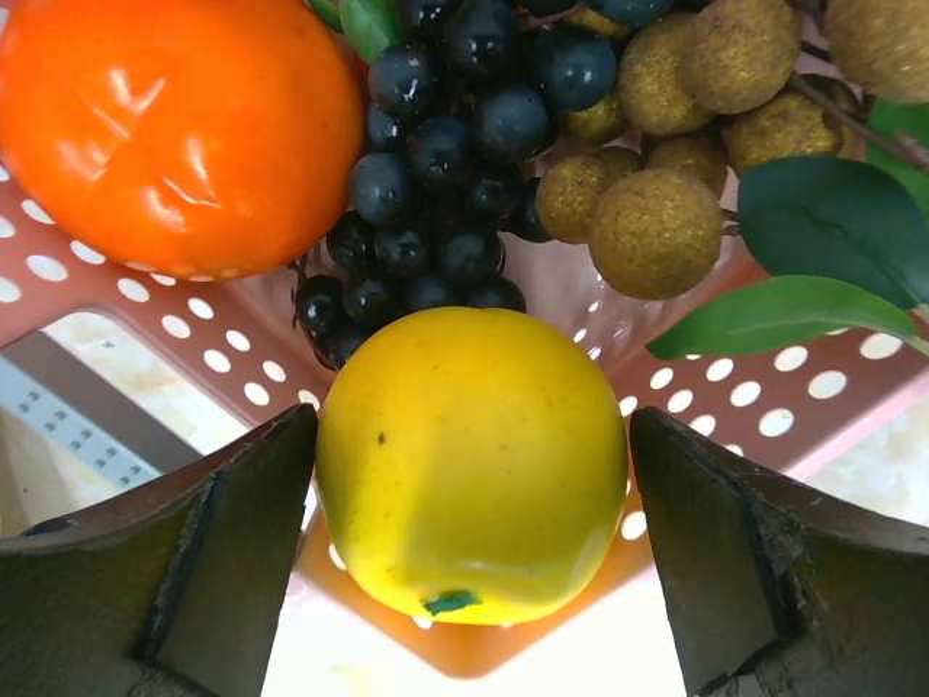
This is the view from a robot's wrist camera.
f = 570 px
Operator: Once the image is turned upside down by a half-turn rotation, is the orange fruit at (185, 134) on the right or left of the yellow round fruit at (472, 439)?
Robot: right
Operator: Shove the orange fruit at (185, 134) toward the yellow round fruit at (472, 439): does it go left or right in this picture?
Robot: right
